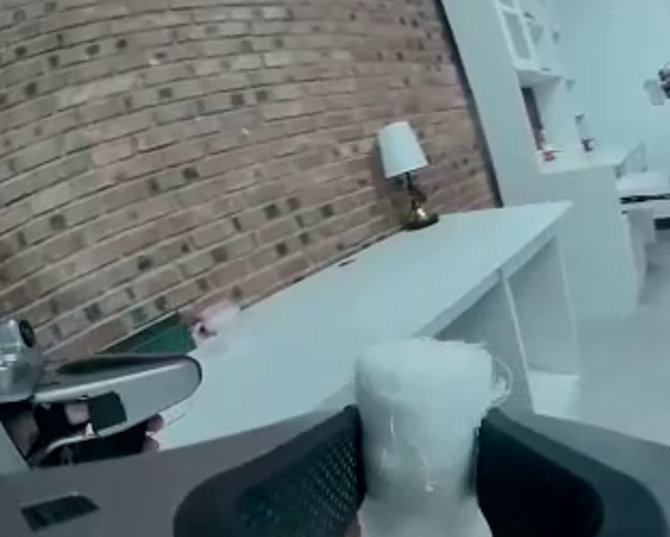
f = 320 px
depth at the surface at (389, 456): 0.099 meters
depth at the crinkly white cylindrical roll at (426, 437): 0.094 meters
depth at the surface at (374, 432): 0.101 meters
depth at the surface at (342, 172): 1.145 meters
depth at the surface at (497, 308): 0.716 meters
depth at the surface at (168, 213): 0.885 meters
